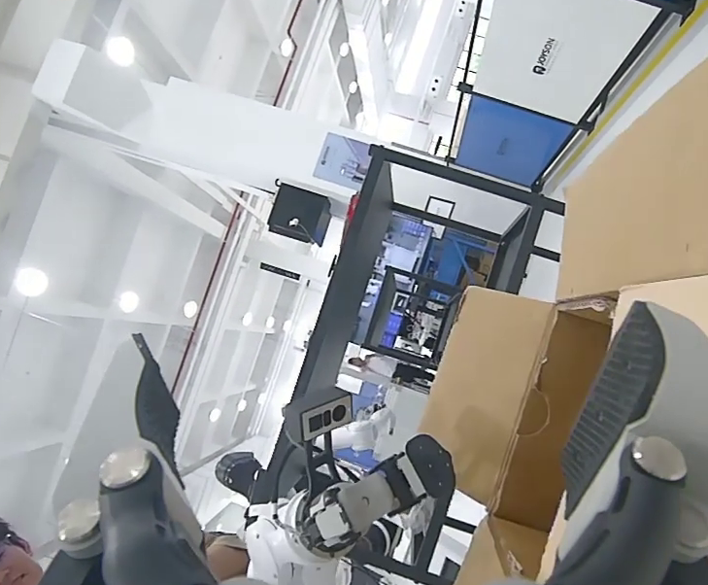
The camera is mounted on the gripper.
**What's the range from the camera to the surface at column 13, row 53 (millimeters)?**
Around 3634 mm

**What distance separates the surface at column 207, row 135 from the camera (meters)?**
Around 4.054 m

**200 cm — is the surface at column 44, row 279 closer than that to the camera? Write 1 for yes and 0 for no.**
0

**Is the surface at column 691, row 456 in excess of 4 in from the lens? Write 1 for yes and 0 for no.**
0

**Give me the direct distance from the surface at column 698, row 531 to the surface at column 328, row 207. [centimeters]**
Around 396.4 cm

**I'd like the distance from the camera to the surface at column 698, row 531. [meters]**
Around 0.072 m

